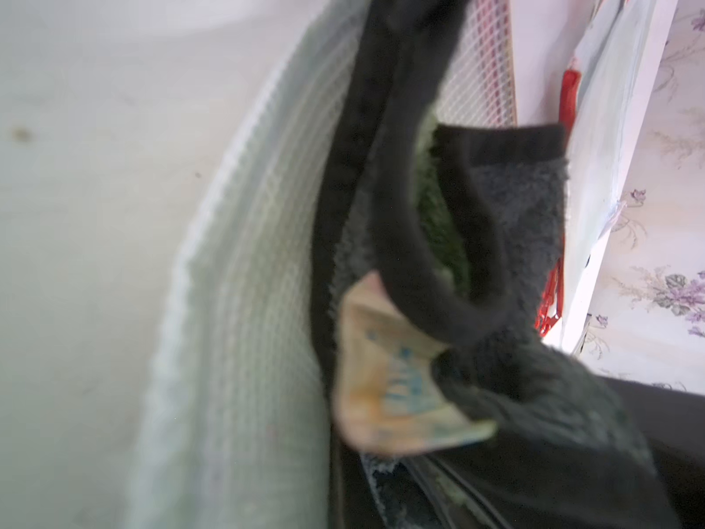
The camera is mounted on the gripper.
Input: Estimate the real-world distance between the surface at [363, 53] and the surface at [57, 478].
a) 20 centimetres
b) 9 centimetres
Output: b
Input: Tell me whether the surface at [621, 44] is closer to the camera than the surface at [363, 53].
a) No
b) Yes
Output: a
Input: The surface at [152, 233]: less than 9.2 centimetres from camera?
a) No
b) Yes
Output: b
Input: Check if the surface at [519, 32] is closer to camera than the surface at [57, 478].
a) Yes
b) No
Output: b
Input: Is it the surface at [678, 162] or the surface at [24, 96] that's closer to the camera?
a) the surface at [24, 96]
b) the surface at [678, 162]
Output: a
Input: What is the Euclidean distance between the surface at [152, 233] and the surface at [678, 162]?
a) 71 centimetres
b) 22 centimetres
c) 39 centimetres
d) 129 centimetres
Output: a
